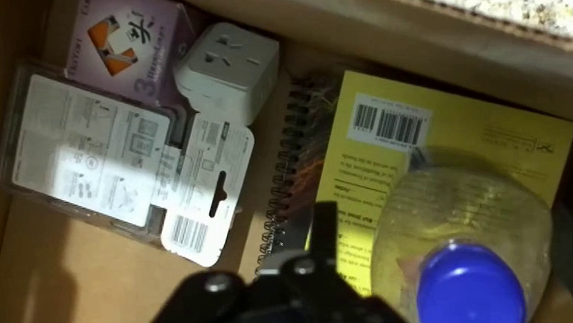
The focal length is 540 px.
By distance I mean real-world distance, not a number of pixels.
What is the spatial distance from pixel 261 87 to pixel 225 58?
2.7 cm

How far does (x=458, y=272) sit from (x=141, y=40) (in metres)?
0.251

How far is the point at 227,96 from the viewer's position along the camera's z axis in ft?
1.093

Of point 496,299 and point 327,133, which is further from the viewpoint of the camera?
point 327,133

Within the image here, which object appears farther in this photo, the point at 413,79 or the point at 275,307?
the point at 413,79

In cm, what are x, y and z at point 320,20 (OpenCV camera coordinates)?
(1.3, -5.2, 20.2)

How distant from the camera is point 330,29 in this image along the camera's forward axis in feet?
0.729

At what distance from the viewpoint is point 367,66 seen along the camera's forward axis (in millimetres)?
348

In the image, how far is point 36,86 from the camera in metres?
0.391

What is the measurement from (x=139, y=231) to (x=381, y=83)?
0.195 m

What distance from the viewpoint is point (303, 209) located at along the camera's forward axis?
0.366 metres

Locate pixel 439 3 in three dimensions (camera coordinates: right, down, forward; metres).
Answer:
(0.031, -0.032, 0.109)

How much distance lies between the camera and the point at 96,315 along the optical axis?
1.383ft

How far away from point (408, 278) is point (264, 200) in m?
0.203

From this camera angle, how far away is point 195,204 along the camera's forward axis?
37.5 centimetres

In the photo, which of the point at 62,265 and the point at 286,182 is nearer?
the point at 286,182

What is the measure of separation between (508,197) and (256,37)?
0.684ft

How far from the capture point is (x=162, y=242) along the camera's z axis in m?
0.384

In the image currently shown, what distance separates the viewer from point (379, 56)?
11.35 inches

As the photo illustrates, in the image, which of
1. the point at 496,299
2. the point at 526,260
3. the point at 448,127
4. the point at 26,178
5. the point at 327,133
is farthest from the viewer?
the point at 26,178

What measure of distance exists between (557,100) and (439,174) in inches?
2.53

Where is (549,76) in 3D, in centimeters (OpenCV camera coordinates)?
(7.6, -2.5, 15.0)

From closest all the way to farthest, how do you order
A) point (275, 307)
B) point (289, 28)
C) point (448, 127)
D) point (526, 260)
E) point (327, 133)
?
point (275, 307) → point (526, 260) → point (289, 28) → point (448, 127) → point (327, 133)
